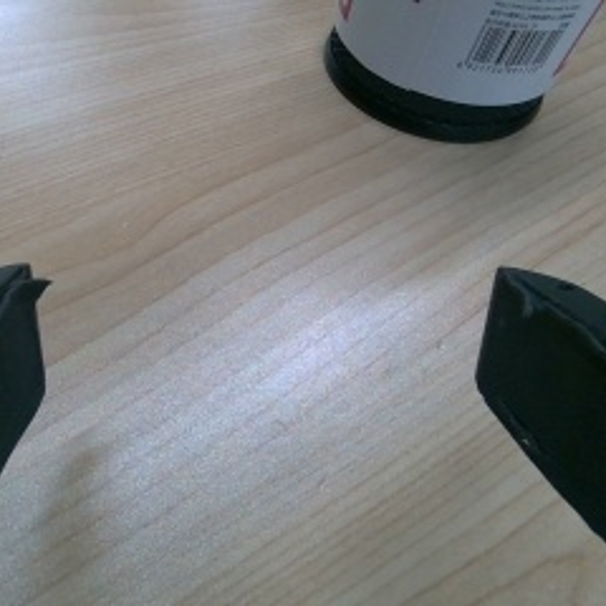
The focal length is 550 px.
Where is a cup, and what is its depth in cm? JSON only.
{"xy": [450, 64], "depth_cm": 17.0}
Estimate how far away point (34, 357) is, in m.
0.096
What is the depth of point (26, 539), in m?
0.114
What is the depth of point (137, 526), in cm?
11.7
